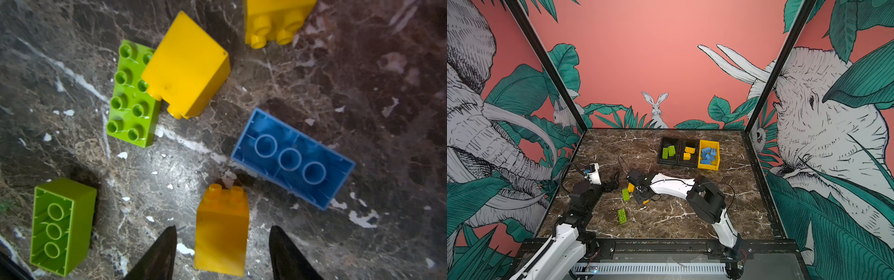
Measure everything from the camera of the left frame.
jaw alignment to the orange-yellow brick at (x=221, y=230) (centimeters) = right by 0.1, up by 0.3
